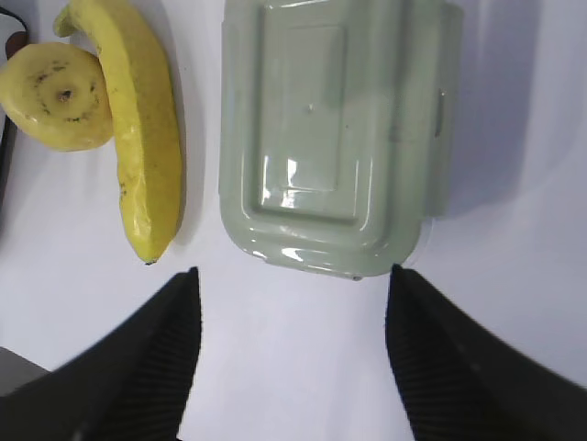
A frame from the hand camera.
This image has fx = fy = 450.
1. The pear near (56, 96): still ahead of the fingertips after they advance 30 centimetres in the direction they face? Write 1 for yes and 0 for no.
0
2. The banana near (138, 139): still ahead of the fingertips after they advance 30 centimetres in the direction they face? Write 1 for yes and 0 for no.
0
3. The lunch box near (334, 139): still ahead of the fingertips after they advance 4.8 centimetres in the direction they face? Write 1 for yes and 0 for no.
1
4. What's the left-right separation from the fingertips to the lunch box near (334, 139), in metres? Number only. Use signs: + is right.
0.020
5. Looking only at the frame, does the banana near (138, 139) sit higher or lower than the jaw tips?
higher
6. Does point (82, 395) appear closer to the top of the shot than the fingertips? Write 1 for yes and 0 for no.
0
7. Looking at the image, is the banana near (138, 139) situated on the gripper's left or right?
left
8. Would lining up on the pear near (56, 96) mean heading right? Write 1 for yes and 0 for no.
0
